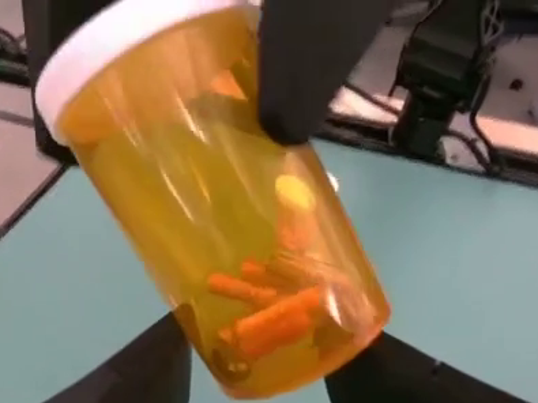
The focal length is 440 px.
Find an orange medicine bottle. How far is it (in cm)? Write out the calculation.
Pixel: (224, 204)
Endpoints: (144, 41), (301, 385)
Size in pixels = √((301 - 144)² + (385 - 41)²) = 378 px
Real size ≈ 6.4 cm
Distance from the camera = focal length × real size / size in pixels = 440 × 6.4 / 378 = 7.4 cm
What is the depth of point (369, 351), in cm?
7.9
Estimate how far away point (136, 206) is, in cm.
7.7
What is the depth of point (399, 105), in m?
0.567
